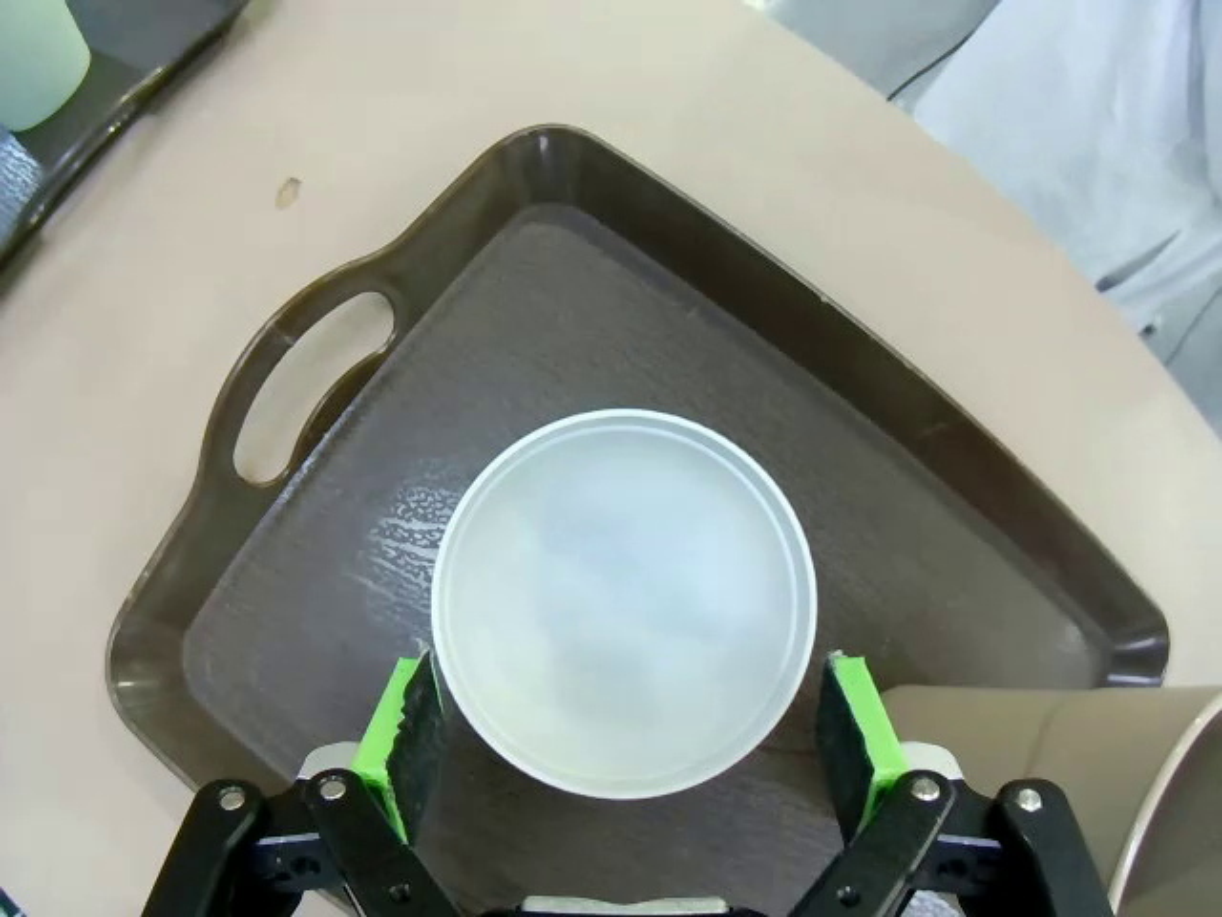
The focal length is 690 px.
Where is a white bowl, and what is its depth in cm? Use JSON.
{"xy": [625, 572], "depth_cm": 22.6}
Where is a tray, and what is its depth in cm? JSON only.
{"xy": [562, 285], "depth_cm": 26.4}
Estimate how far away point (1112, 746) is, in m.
0.126
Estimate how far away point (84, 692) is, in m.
0.214
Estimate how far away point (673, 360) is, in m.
0.263
